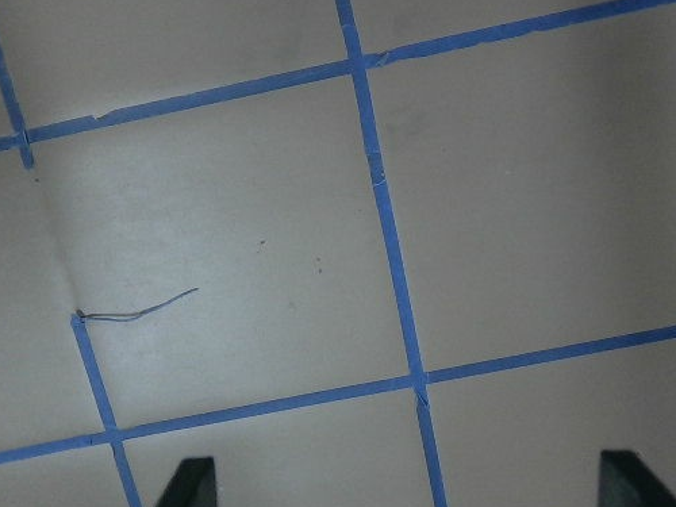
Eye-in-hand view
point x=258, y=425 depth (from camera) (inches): 19.8
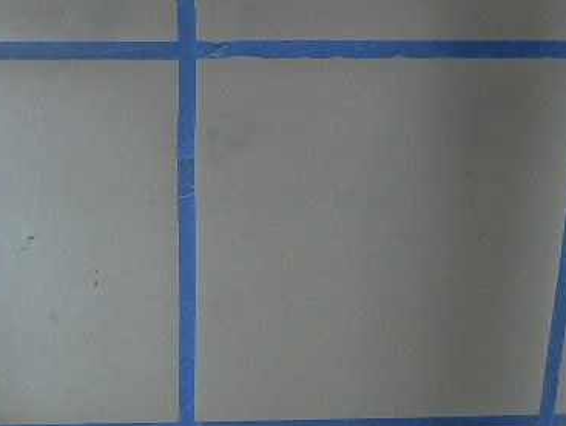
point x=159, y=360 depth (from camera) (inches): 17.7
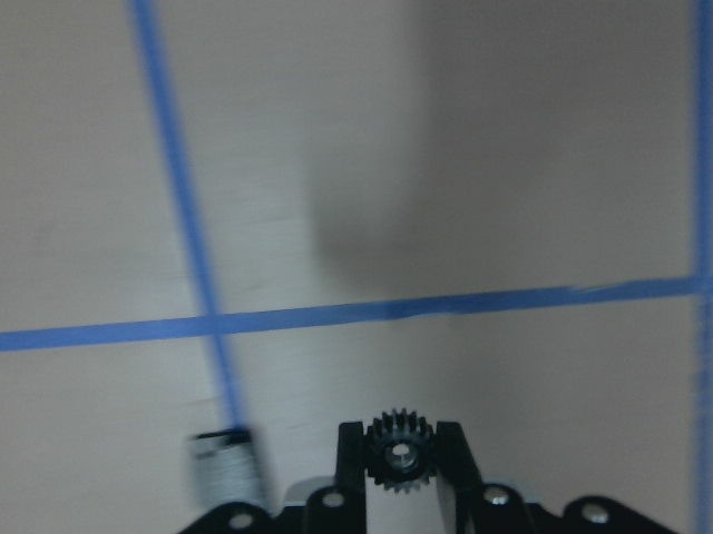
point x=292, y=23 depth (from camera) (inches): 8.9
